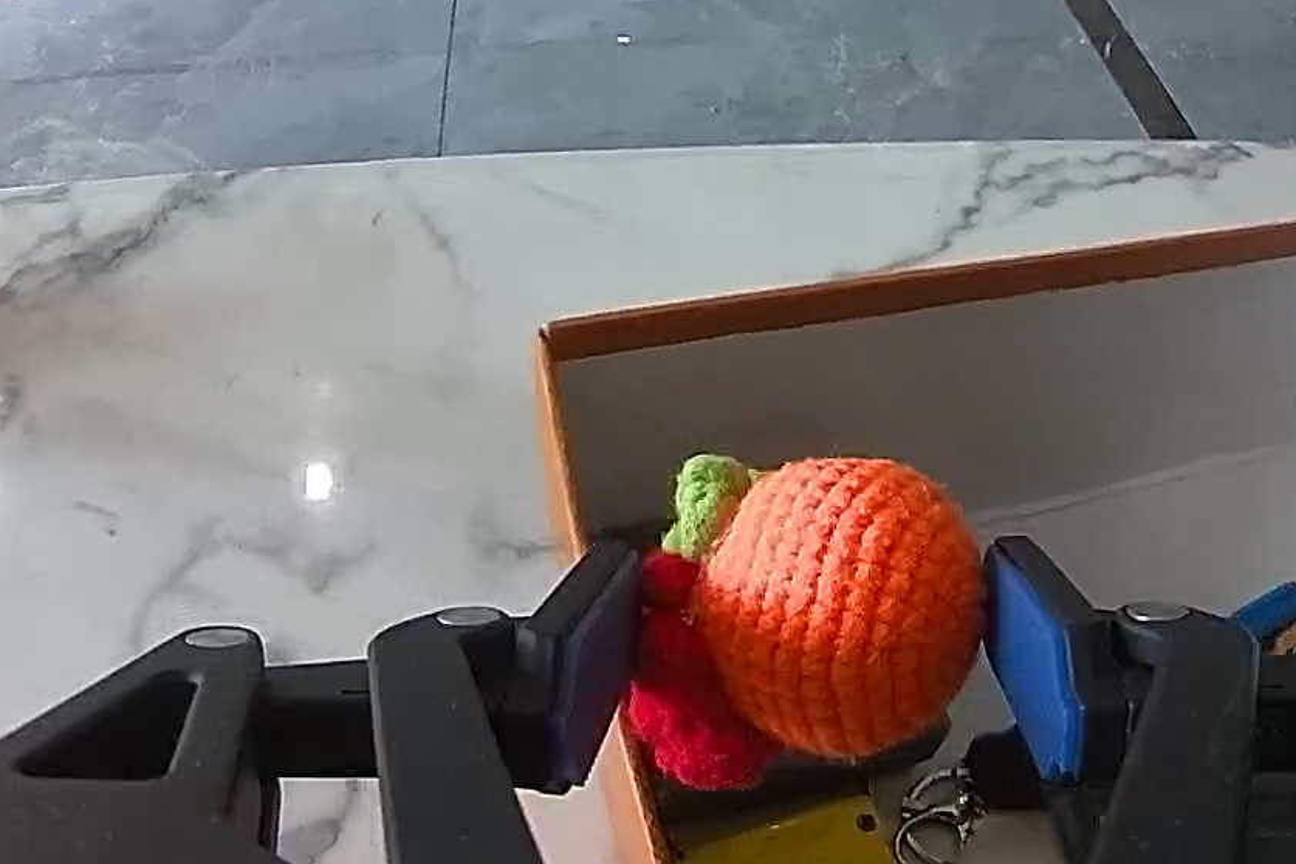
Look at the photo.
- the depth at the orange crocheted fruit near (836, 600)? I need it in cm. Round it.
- Roughly 13 cm from the viewpoint.
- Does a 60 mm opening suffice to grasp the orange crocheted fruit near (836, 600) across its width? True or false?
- True
